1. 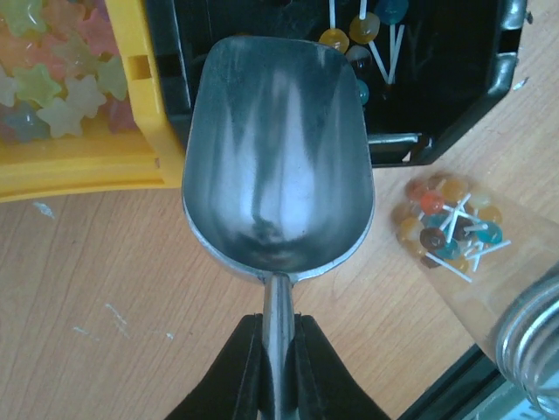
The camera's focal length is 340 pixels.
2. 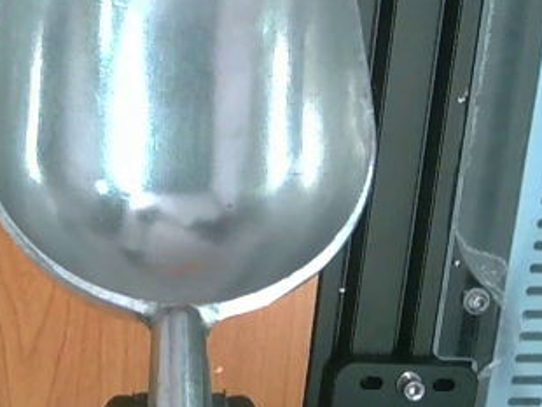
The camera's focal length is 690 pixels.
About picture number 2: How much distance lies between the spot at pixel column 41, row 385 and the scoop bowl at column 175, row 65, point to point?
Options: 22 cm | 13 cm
22 cm
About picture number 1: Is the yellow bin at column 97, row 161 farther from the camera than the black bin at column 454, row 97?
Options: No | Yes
Yes
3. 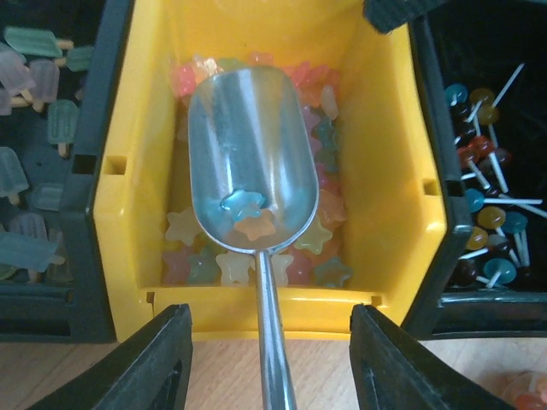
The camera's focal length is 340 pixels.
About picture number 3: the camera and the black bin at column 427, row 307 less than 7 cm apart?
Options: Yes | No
No
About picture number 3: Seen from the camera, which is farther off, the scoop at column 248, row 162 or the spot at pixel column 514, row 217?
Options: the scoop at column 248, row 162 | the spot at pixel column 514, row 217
the spot at pixel column 514, row 217
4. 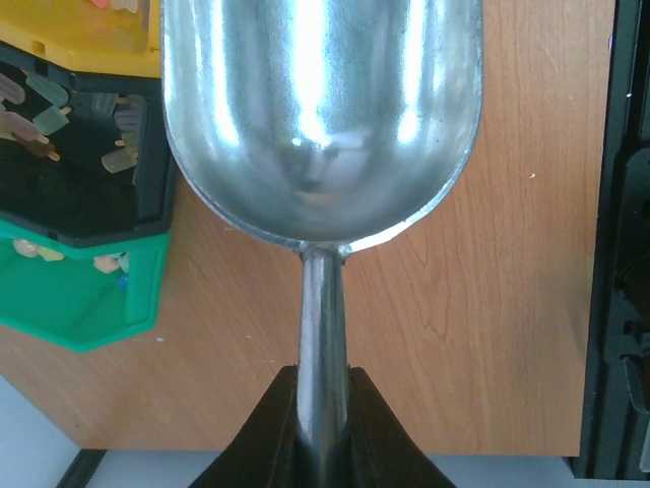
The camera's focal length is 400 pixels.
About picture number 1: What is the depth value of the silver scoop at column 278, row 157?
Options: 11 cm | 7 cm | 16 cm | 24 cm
11 cm
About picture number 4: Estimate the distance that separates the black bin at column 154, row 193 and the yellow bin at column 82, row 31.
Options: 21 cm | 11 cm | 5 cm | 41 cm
11 cm
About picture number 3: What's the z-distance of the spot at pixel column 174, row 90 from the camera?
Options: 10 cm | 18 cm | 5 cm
18 cm
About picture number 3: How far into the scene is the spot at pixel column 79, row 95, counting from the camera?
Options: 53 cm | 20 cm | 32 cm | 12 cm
20 cm
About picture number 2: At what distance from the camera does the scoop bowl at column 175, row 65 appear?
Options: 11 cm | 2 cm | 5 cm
11 cm
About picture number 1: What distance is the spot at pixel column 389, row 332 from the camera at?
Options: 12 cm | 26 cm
26 cm
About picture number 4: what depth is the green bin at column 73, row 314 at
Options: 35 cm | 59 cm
35 cm
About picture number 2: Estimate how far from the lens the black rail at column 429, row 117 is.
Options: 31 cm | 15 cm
31 cm
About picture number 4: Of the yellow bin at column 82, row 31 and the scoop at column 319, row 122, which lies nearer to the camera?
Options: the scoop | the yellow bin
the scoop
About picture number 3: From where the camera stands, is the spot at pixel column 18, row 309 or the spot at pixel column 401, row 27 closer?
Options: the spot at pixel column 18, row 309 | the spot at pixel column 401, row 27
the spot at pixel column 18, row 309
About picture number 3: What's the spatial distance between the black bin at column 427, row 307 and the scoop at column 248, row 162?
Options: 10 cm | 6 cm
10 cm
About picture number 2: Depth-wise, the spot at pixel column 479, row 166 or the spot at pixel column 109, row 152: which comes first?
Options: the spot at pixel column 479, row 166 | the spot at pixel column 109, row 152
the spot at pixel column 109, row 152
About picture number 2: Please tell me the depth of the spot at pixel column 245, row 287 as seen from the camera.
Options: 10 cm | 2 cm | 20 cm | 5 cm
10 cm
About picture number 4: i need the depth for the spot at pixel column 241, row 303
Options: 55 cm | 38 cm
38 cm
